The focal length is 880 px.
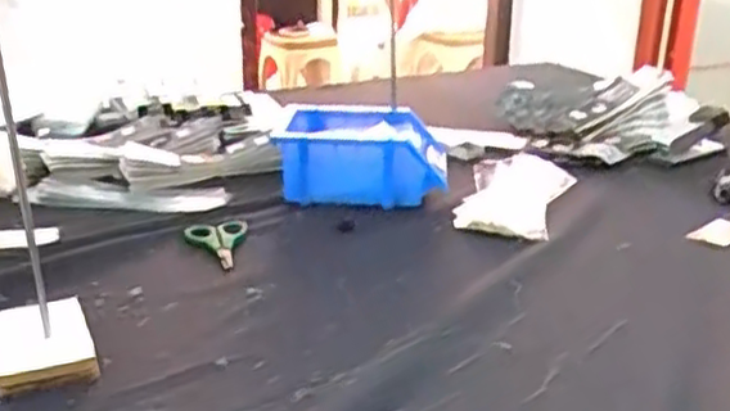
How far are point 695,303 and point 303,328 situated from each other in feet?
1.114

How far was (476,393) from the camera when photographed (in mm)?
615

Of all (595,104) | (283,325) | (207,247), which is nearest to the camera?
(283,325)

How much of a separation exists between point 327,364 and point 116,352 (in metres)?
0.160

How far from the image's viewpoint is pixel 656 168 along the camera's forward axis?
1.046m

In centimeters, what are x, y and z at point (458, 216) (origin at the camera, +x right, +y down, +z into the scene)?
(9.2, 1.1, 87.6)

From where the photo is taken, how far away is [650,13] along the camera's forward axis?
2560 millimetres

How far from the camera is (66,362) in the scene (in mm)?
607

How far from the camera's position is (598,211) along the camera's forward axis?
3.098 feet

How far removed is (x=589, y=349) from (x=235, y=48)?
2.059 m

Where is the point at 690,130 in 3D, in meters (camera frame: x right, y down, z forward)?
(0.392, -0.090, 1.089)

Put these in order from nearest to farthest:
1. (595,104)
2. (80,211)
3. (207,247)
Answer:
(207,247) < (80,211) < (595,104)

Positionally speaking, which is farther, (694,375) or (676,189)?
(676,189)

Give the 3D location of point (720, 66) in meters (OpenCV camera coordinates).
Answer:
(1.055, -0.412, 2.703)

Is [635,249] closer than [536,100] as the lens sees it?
Yes

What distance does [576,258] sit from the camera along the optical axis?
0.824m

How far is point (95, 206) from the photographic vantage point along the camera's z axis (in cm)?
91.7

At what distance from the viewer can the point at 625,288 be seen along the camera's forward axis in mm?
777

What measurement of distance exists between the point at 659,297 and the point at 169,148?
1.912ft

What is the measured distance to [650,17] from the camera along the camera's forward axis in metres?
2.552

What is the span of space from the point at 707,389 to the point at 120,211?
58.2 cm

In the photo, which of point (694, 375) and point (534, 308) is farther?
point (534, 308)

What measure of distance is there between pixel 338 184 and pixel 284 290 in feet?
0.602
